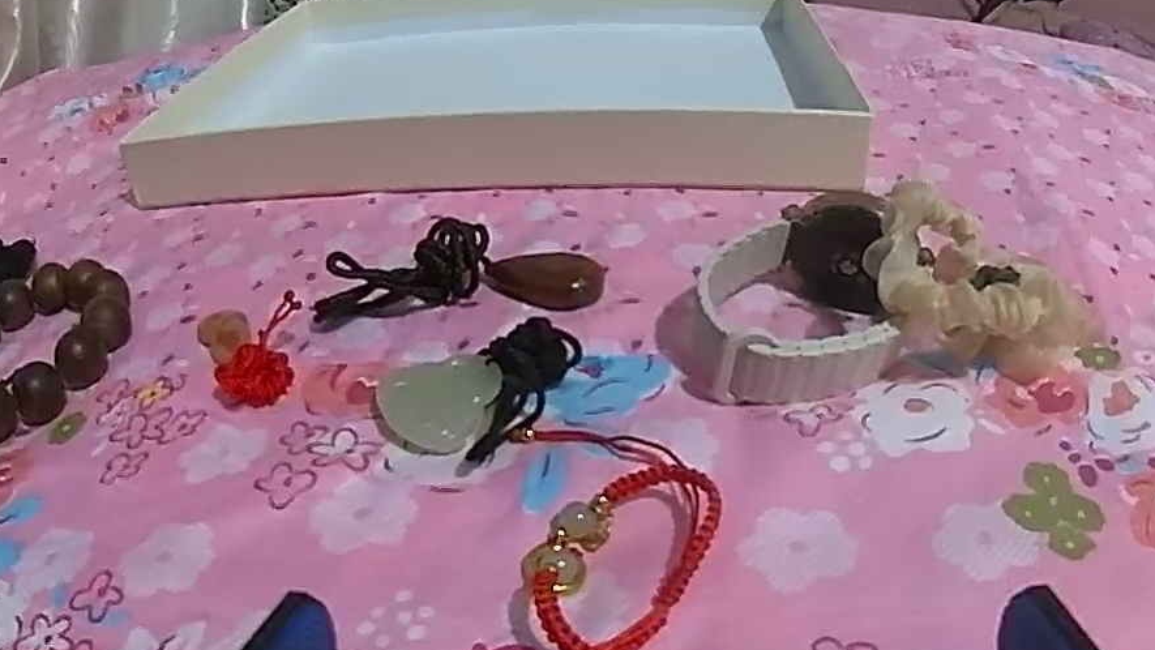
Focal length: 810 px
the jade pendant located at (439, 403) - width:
3 cm.
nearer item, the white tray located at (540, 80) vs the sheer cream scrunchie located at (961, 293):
The sheer cream scrunchie.
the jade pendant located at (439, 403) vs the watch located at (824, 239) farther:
The watch.
